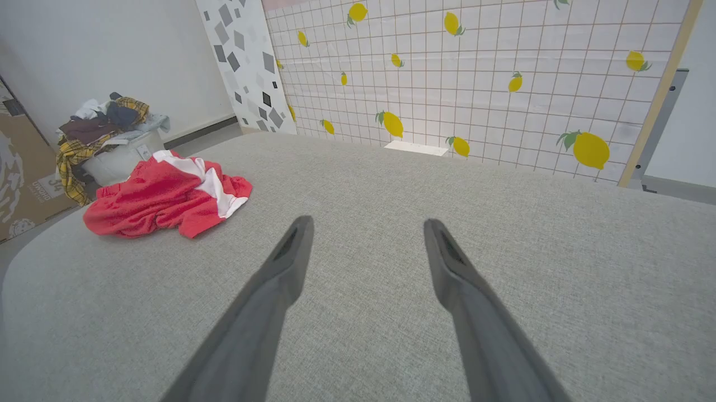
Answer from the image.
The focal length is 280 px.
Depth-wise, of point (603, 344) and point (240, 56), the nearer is point (603, 344).
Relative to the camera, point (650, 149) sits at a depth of twenty-two inches.
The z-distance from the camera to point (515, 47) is twenty-four inches.
